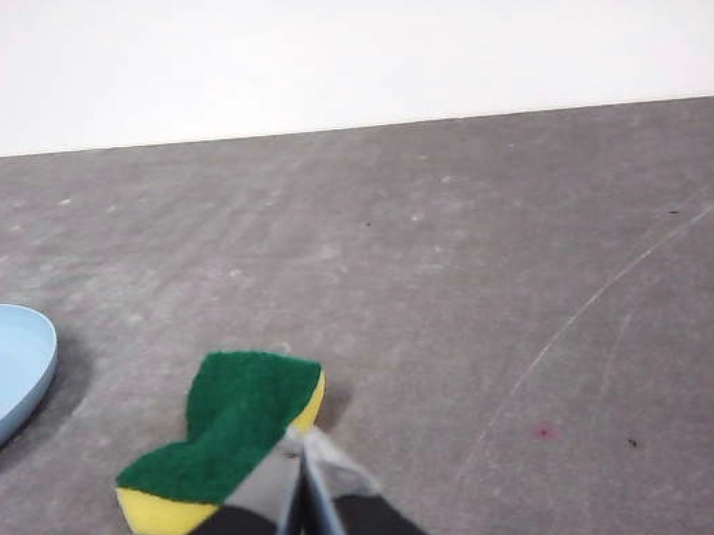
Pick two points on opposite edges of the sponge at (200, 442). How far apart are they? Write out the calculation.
Physical span ≈ 11.1 cm
Edges: (122, 511), (297, 358)
Span in the image = √((297 - 122)² + (511 - 358)²) = 232 px
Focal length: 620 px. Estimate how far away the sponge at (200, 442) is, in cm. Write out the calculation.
Depth = focal length × physical span / span in the image = 620 × 11.1 / 232 = 29.7 cm
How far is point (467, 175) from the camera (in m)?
0.585
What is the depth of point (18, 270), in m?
0.567
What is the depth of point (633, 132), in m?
0.607
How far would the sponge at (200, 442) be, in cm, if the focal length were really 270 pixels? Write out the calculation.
Depth = focal length × physical span / span in the image = 270 × 11.1 / 232 = 12.9 cm
